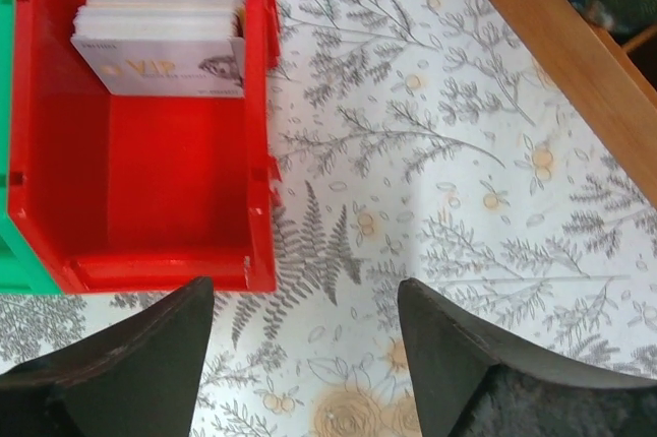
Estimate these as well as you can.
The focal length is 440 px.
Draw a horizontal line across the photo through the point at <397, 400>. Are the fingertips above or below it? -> above
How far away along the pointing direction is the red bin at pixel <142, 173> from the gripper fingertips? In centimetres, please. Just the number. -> 13
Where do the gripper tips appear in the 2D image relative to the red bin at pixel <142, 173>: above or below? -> below
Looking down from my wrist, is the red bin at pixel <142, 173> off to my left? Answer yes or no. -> yes
